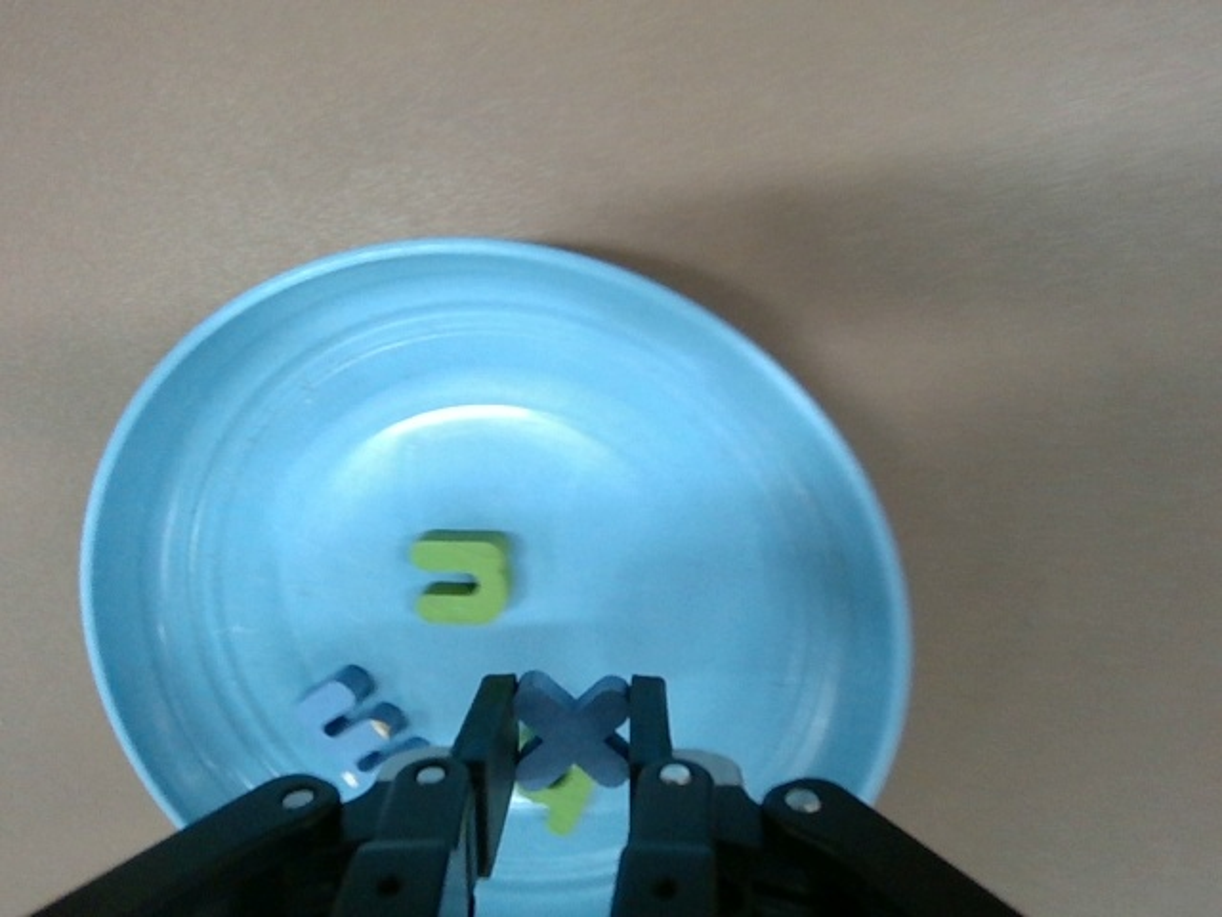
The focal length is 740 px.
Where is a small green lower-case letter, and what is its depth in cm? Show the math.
Location: (478, 554)
Endpoints: (460, 532), (460, 623)
Apparent size = 623 - 532 = 91 px
Physical size: about 2.4 cm
Depth = focal length * physical size / apparent size = 740 * 2.4 / 91 = 19.5 cm
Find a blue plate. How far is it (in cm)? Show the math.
Location: (392, 392)
Endpoints: (84, 539), (878, 510)
Apparent size = sqrt((878 - 84)^2 + (539 - 510)^2) = 795 px
Physical size: about 18.4 cm
Depth = focal length * physical size / apparent size = 740 * 18.4 / 795 = 17.1 cm
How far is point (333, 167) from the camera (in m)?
0.175
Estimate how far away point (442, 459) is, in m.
0.187
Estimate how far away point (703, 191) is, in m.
0.170
